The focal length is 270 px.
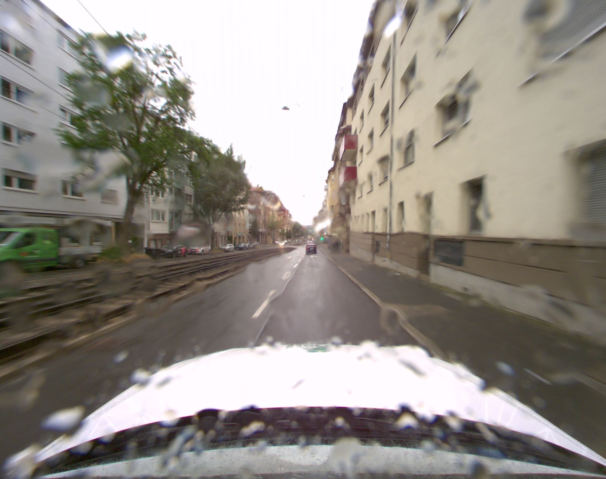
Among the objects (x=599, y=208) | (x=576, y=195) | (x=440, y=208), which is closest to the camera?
(x=599, y=208)

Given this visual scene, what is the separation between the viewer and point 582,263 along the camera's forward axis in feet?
13.0

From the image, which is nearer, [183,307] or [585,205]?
[585,205]

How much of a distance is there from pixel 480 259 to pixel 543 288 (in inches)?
72.6

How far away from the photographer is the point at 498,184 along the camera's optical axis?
583 cm

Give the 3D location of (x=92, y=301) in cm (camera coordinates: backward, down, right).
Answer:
(-733, 166, -565)

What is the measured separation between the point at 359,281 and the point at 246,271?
277 inches

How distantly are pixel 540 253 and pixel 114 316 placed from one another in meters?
8.45

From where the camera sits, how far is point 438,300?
651cm

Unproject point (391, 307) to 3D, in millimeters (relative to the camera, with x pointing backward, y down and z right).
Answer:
(-6065, 1502, 1983)

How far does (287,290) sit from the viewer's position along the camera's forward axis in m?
8.84

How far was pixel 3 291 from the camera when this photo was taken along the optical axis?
8.64m

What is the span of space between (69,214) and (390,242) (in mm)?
23231

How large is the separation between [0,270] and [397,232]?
1829 cm

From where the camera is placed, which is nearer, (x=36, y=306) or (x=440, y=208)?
(x=36, y=306)

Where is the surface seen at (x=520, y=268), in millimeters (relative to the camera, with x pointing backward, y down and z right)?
(-5154, 554, 4154)

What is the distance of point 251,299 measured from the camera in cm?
731

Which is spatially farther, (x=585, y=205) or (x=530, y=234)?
(x=530, y=234)

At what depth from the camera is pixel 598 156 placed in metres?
4.07

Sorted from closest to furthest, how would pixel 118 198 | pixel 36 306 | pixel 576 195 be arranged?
pixel 576 195 → pixel 36 306 → pixel 118 198

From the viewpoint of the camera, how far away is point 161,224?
33834mm

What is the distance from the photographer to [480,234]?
6.67m

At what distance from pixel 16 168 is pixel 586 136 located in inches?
1010
